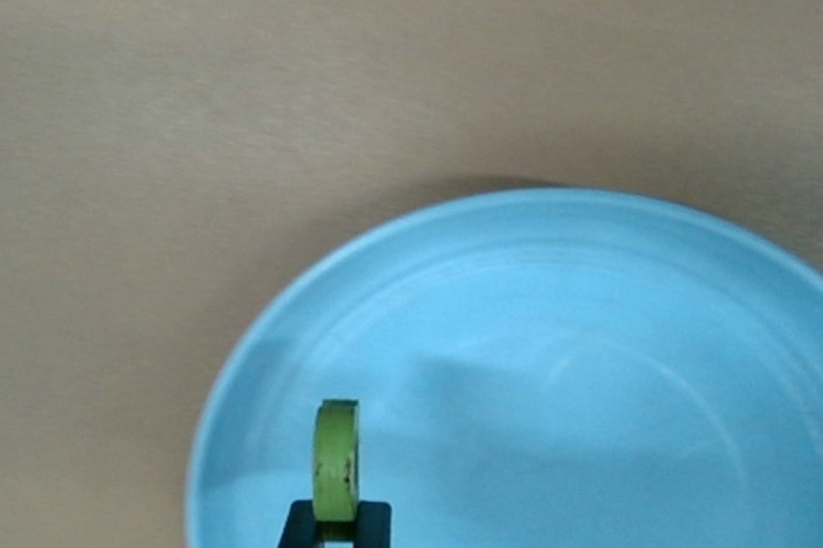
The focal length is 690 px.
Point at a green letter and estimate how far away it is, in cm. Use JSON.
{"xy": [337, 461], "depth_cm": 14.8}
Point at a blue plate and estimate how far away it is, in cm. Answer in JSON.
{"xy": [662, 407], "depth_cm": 19.0}
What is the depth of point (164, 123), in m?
0.204
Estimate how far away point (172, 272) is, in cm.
21.3
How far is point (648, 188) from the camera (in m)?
0.183
